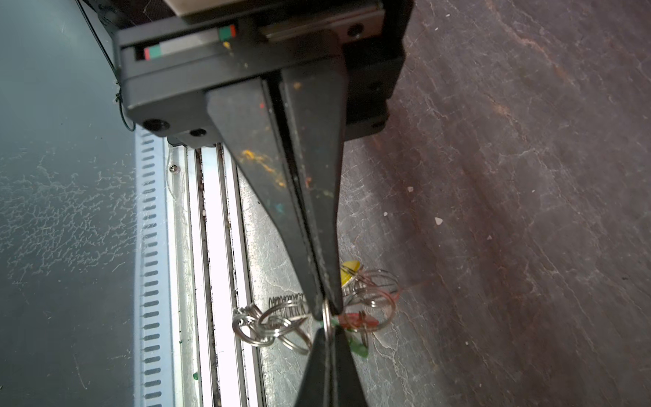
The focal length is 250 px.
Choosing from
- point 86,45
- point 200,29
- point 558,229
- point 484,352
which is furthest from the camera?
point 86,45

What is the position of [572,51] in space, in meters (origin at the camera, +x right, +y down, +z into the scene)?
(0.342, -0.197, 0.341)

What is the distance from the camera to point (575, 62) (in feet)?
1.107

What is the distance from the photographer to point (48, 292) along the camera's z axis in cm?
29.7

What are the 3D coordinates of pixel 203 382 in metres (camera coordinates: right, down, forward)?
(-0.132, 0.182, 0.270)

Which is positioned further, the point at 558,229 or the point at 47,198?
the point at 47,198

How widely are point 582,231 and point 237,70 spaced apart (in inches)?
15.50

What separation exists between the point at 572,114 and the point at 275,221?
0.427m

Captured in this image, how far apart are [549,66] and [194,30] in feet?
1.479

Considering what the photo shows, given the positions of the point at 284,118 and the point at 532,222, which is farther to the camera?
the point at 532,222

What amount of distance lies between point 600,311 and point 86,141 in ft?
2.166

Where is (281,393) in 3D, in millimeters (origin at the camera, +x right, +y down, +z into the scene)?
(-47, 190, 266)

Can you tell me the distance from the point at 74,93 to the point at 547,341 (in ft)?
2.219

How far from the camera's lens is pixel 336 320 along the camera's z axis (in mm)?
96

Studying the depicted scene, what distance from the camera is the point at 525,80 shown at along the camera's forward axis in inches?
13.17

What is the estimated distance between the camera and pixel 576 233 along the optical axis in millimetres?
288

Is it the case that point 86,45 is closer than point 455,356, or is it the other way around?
point 455,356

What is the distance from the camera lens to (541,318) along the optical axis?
0.885ft

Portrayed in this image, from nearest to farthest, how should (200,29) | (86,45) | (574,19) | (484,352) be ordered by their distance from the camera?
(200,29), (484,352), (574,19), (86,45)

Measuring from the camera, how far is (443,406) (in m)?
0.256

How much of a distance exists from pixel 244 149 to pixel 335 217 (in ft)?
0.123

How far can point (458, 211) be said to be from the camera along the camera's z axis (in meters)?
0.299

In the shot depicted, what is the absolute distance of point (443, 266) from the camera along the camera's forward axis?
0.286 m
